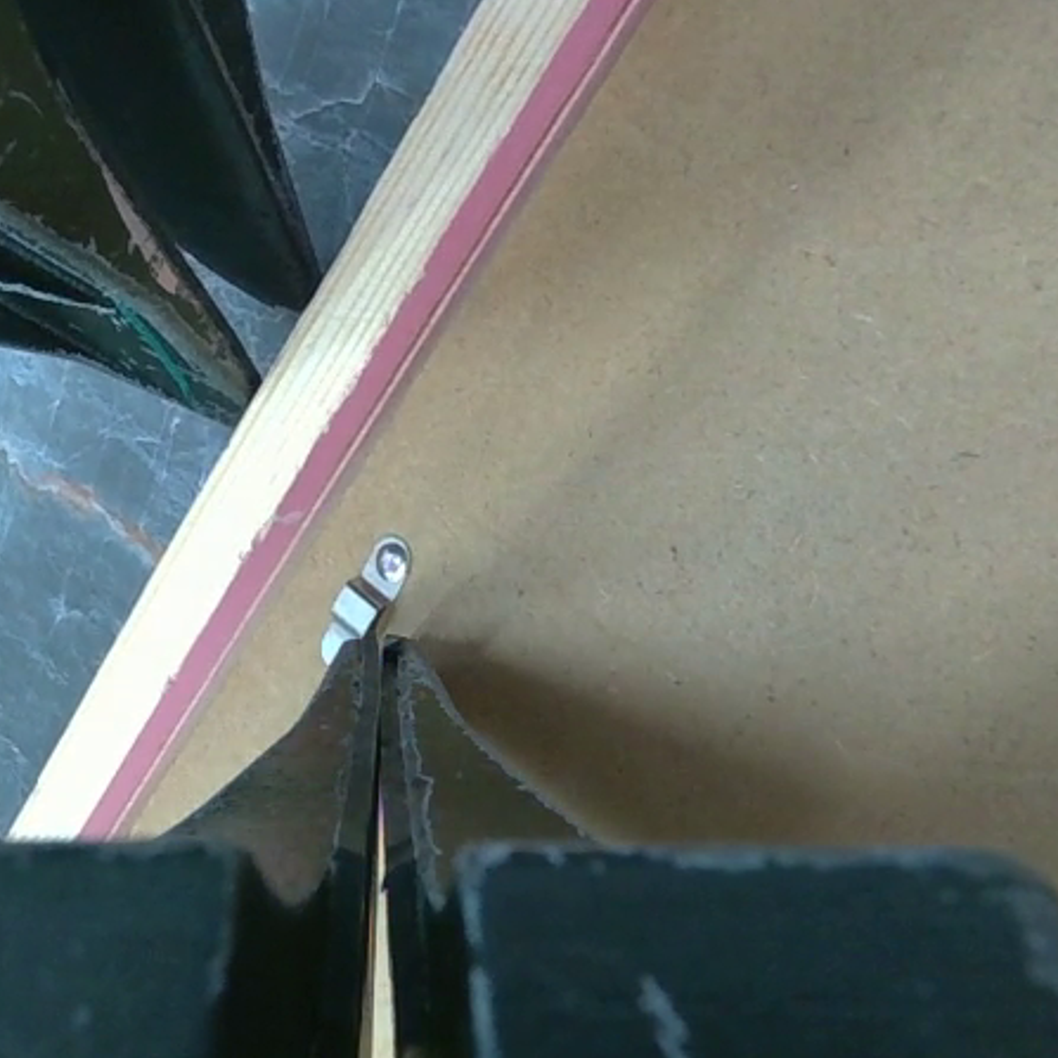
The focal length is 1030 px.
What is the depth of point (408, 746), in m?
0.099
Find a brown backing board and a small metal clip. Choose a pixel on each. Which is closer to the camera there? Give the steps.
Brown backing board: at (881, 457), depth ≈ 11.6 cm
Small metal clip: at (365, 600), depth ≈ 15.7 cm
Depths: 11.6 < 15.7
Closer to the camera: brown backing board
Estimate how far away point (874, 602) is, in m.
0.116
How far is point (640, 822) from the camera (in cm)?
13.2
